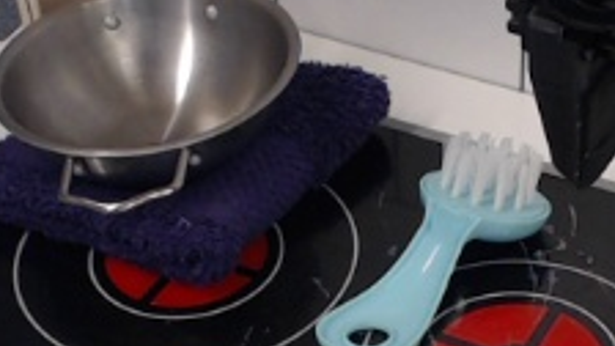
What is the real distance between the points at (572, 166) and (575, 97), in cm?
2.4
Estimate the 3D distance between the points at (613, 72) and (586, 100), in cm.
1.5
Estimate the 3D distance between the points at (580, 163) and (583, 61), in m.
0.031
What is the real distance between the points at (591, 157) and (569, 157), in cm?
0.7
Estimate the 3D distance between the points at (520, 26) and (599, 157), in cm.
4.2
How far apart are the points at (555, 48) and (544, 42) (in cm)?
0.3
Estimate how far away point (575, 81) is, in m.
0.408
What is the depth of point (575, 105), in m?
0.414
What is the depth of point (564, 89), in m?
0.412
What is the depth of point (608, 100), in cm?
42.8
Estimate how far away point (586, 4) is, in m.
0.405
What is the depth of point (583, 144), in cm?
42.4
